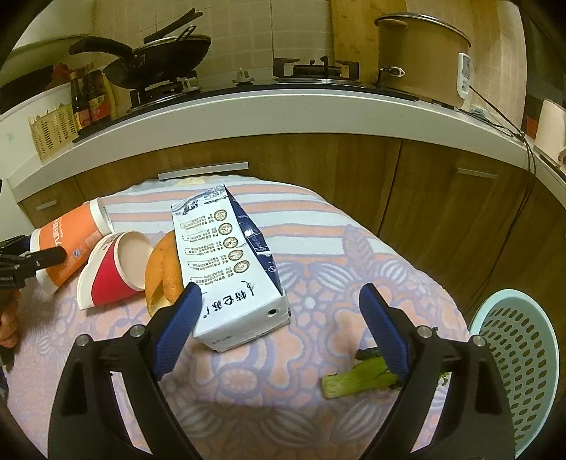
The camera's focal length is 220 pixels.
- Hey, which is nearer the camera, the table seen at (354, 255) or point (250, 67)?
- The table seen at (354, 255).
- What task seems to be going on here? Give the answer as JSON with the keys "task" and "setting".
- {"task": "picking up or sorting items on a table", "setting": "kitchen"}
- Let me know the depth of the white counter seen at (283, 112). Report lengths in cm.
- 23.8 centimeters.
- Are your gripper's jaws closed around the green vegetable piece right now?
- No, they are open.
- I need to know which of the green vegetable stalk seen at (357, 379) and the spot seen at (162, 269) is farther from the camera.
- The spot seen at (162, 269).
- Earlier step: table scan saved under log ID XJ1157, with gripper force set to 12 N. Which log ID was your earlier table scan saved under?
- XJ1157
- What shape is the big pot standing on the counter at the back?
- Cylindrical
